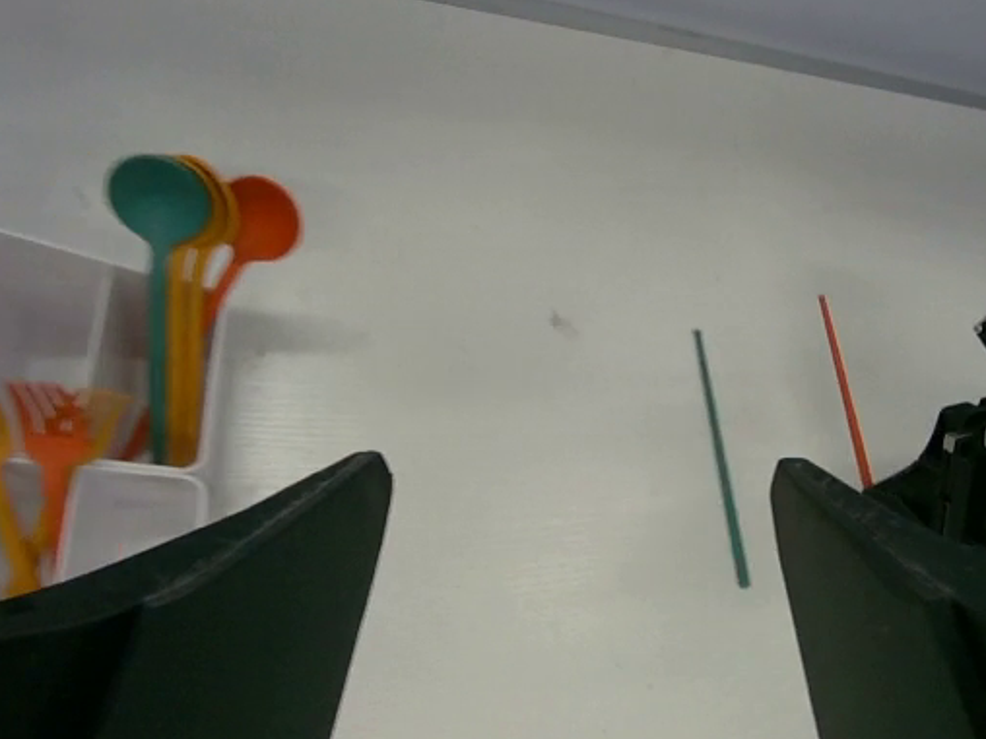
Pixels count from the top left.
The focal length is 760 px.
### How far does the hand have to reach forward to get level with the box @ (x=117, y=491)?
0.095 m

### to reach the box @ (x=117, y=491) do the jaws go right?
No

